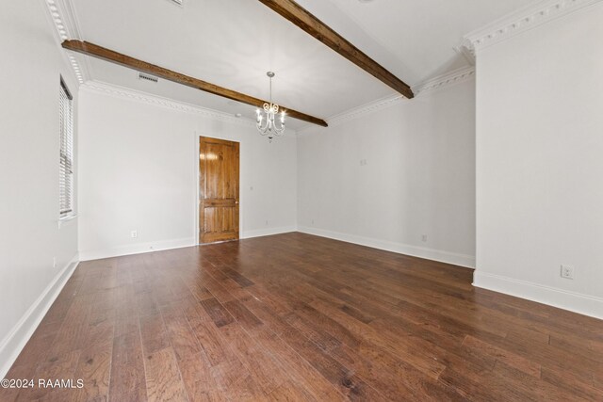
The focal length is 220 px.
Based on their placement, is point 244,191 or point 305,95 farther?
point 244,191

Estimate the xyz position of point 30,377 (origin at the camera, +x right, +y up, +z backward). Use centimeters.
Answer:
(-165, -108, -137)

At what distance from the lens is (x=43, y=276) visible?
7.14 ft

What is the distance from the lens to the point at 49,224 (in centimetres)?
232

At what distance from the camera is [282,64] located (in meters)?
3.30

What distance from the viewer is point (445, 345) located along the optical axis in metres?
1.67

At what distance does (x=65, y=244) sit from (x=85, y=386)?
100 inches

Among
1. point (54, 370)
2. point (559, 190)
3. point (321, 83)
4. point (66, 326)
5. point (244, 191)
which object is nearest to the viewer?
point (54, 370)

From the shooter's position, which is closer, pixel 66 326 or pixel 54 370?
pixel 54 370

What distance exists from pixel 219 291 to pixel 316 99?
390 centimetres

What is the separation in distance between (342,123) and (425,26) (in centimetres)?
297

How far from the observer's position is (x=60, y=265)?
2740 millimetres

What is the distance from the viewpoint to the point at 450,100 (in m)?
3.68

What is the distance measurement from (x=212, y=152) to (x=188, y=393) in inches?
188

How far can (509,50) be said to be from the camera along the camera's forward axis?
101 inches

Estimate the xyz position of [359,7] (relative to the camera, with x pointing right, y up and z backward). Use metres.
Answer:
(0.59, 1.98, -2.30)

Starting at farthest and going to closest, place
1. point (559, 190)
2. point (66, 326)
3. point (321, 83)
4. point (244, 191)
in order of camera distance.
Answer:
point (244, 191) > point (321, 83) > point (559, 190) > point (66, 326)

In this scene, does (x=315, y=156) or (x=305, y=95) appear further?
(x=315, y=156)

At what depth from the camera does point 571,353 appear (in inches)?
63.2

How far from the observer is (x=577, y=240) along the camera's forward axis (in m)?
2.20

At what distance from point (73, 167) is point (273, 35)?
359cm

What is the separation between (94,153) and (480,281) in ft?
20.1

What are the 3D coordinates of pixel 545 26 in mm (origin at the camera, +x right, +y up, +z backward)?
(2550, 1825, -2354)
